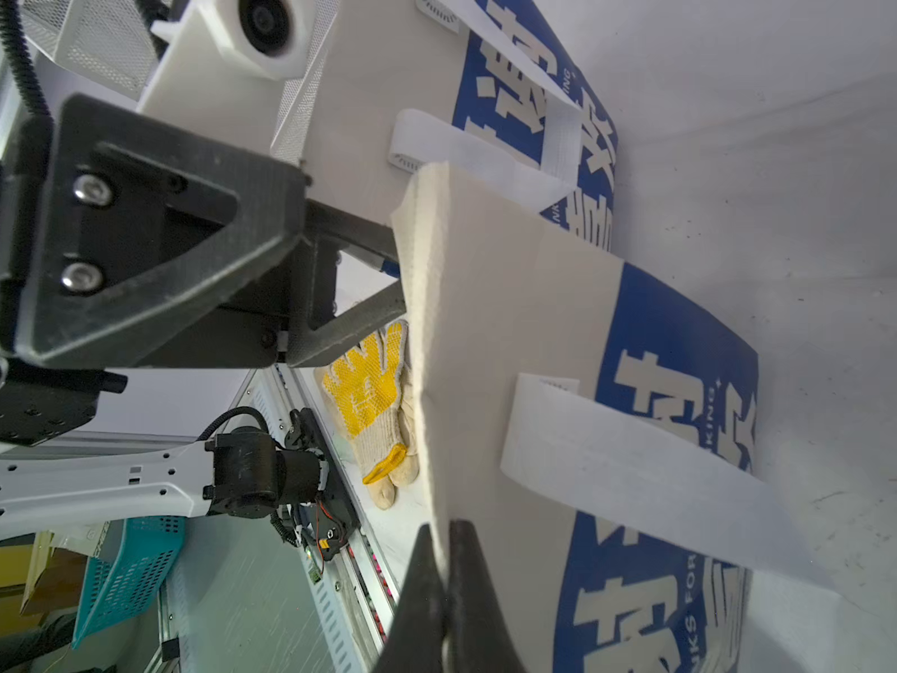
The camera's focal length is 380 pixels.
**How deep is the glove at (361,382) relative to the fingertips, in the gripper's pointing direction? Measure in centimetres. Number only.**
35.1

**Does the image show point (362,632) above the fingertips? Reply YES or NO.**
NO

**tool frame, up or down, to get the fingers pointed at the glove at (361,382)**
down

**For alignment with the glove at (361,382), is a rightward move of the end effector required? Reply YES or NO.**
NO

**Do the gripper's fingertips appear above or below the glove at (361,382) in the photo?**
below

